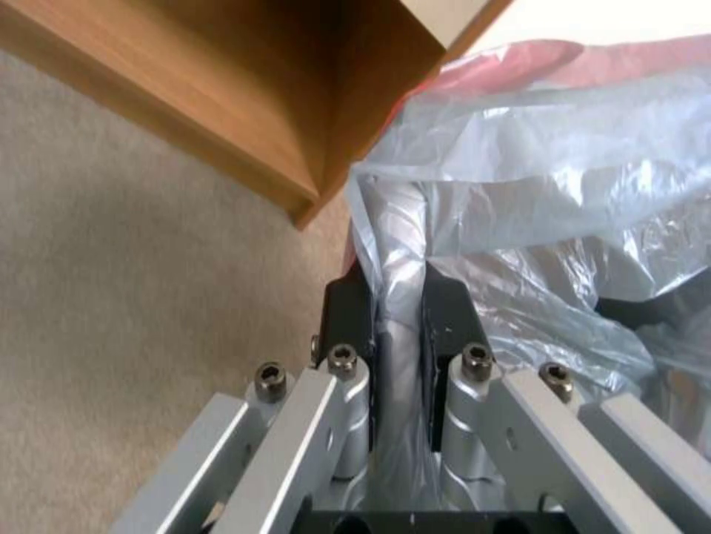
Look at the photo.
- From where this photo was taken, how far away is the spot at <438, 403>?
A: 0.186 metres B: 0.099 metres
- B
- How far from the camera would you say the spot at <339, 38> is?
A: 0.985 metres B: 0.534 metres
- B
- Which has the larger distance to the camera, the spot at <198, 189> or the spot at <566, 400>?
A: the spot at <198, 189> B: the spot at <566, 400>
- A
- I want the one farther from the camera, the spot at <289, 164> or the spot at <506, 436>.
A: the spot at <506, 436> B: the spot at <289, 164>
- B
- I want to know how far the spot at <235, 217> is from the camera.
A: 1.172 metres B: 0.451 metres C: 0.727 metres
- B
